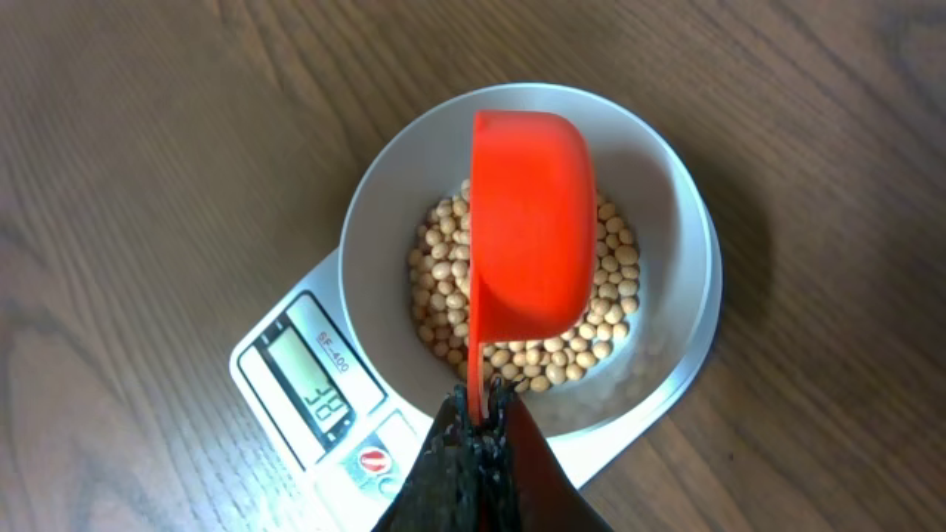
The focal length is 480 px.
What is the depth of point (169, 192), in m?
0.29
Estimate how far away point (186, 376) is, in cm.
26.1
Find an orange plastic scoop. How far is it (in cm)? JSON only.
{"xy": [534, 219], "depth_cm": 10.1}
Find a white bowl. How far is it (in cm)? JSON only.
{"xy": [419, 169], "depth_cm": 18.5}
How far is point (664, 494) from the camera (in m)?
0.21
